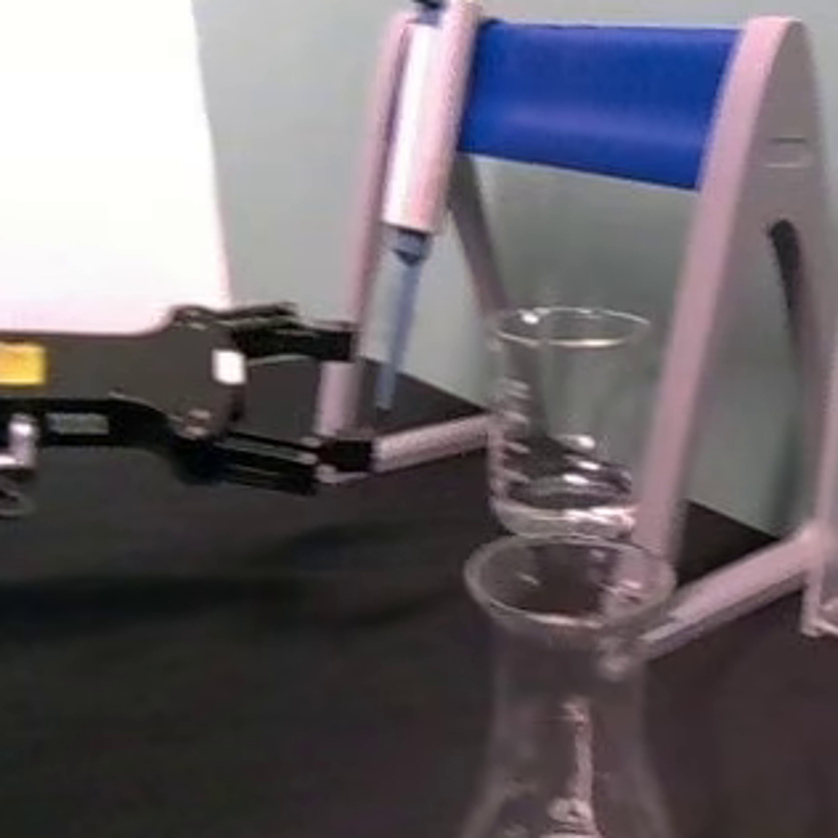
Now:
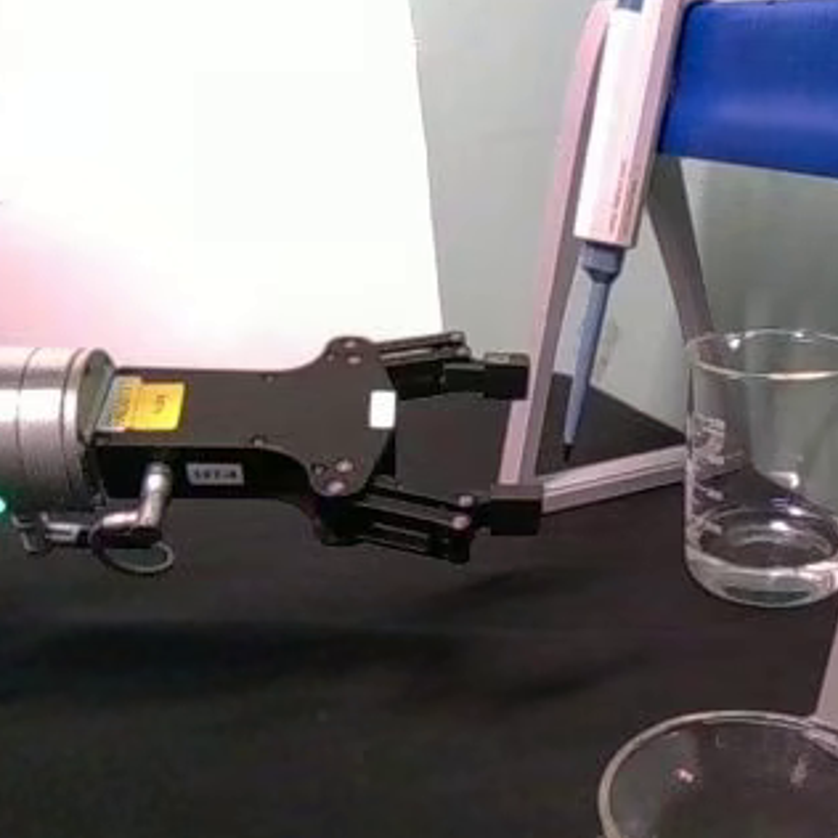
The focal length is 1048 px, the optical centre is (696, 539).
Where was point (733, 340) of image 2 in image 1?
[527, 316]
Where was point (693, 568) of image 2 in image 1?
[501, 518]
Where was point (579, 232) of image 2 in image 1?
[388, 218]
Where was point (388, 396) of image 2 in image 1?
[234, 356]
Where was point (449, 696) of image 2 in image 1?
[291, 626]
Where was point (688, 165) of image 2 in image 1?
[481, 163]
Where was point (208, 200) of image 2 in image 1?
out of view
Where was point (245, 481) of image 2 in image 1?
[108, 429]
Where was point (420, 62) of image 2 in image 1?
[201, 53]
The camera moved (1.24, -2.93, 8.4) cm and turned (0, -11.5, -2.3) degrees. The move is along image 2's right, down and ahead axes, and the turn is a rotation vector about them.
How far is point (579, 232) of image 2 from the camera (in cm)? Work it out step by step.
Same point in image 1: (388, 218)
Lens distortion: small
With the camera's turn undone = (388, 218) rotated by (0, 11.5, 2.3) degrees = (619, 222)
Parallax in x = 619 - 579 = 40 px
Pixels from centre = 619 - 696 = -77 px
Depth = (focal length × move right - pixels from centre × move ahead) / parallax = (1048 × 1.24 - (-77) × 8.4) / 40 = (1299.52 - (-646.8)) / 40 = 1946.32 / 40 = 48.7 cm
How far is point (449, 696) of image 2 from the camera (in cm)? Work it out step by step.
Same point in image 1: (291, 626)
Lens distortion: small
With the camera's turn undone = (291, 626) rotated by (0, 11.5, 2.3) degrees = (515, 610)
Parallax in y = 610 - 696 = -86 px
Pixels from centre = 610 - 539 = 71 px
Depth = (focal length × move down - pixels from centre × move ahead) / parallax = (1048 × (-2.93) - 71 × 8.4) / (-86) = (-3070.64 - 596.4) / (-86) = -3667.04 / (-86) = 42.6 cm
